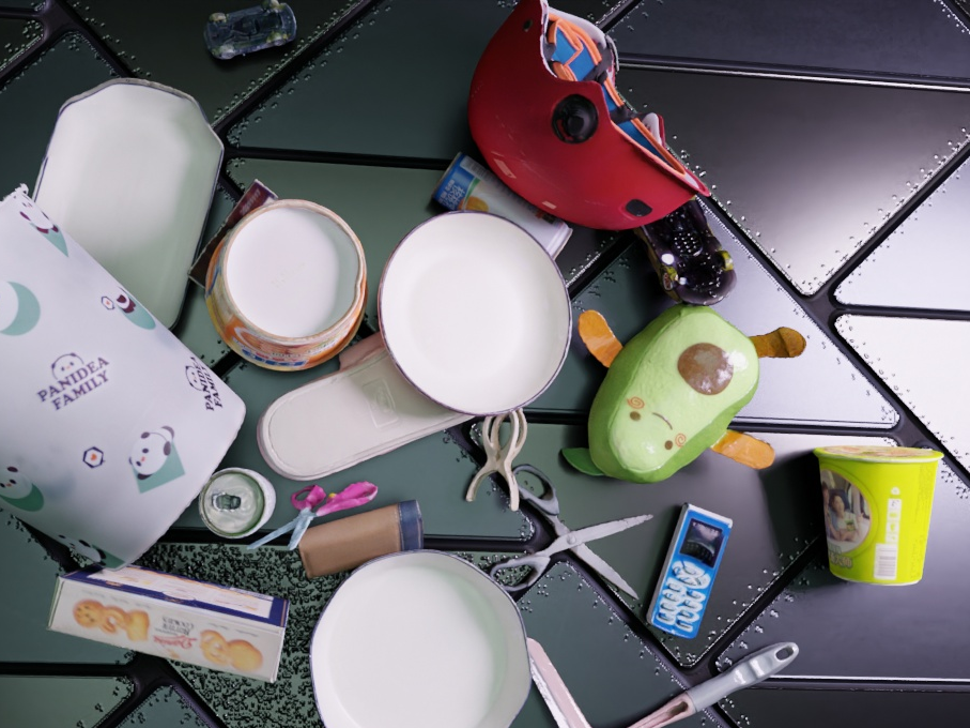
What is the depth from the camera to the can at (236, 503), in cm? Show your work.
Edges: (198, 503), (275, 503)
Physical span parallel to the image plane ~ 6.8 cm
Span in the image = 275 - 198 = 77 px
Focal length ~ 980 px
Depth = focal length * physical span / span in the image = 980 * 6.8 / 77 = 86.5 cm
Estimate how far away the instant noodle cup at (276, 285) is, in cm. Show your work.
Edges: (285, 198), (285, 372)
Physical span parallel to the image plane ~ 15.1 cm
Span in the image = 372 - 198 = 174 px
Depth = focal length * physical span / span in the image = 980 * 15.1 / 174 = 85.0 cm
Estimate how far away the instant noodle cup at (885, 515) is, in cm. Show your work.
Edges: (877, 445), (877, 584)
Physical span parallel to the image plane ~ 13.3 cm
Span in the image = 584 - 445 = 139 px
Depth = focal length * physical span / span in the image = 980 * 13.3 / 139 = 93.8 cm
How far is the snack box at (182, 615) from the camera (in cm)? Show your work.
Edges: (55, 591), (283, 642)
Physical span parallel to the image plane ~ 19.8 cm
Span in the image = sqrt((283 - 55)**2 + (642 - 591)**2) = 234 px
Depth = focal length * physical span / span in the image = 980 * 19.8 / 234 = 82.9 cm
